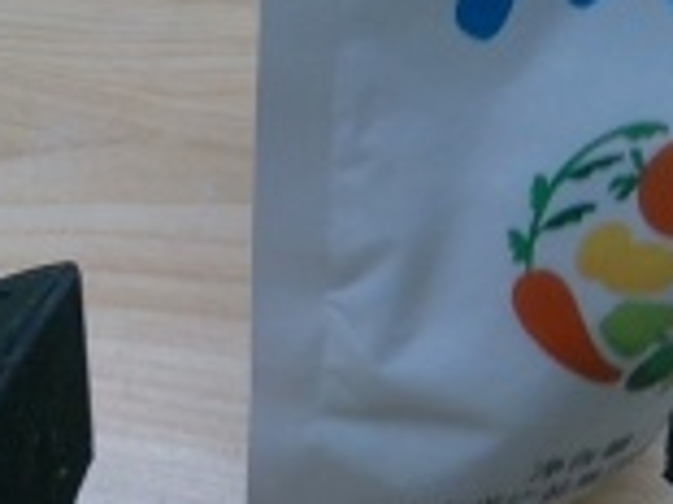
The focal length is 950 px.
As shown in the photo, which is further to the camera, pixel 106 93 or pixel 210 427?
pixel 106 93

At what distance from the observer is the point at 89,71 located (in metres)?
0.260

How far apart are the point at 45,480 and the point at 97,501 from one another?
0.085m

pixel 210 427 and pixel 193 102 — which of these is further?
pixel 193 102

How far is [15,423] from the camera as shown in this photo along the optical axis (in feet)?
0.255

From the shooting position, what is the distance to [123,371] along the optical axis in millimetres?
186

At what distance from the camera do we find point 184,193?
0.735ft

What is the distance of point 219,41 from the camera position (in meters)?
0.271

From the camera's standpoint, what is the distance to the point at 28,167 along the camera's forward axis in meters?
0.231

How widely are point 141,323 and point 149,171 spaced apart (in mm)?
49

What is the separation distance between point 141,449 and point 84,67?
13.0 cm

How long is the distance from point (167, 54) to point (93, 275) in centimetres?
8.6

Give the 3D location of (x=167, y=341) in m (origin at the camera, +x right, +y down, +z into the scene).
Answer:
(-0.035, 0.018, 0.192)

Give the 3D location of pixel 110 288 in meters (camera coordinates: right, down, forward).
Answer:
(-0.049, 0.008, 0.203)

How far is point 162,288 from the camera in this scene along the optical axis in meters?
0.203

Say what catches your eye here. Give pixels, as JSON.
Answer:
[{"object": "white pouch", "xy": [601, 145]}]

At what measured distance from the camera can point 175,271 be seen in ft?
0.676
